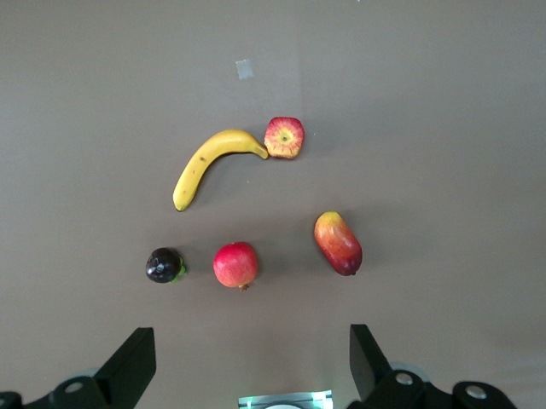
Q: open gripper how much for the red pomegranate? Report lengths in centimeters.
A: approximately 7.7 centimetres
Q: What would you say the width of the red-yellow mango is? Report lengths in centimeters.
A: approximately 6.4 centimetres
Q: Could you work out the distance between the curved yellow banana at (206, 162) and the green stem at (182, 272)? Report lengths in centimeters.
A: approximately 21.1 centimetres
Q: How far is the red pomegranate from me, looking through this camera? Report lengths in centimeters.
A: approximately 55.7 centimetres
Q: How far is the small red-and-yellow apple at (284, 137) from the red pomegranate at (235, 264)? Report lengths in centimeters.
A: approximately 22.4 centimetres
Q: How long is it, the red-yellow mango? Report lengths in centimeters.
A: approximately 11.5 centimetres
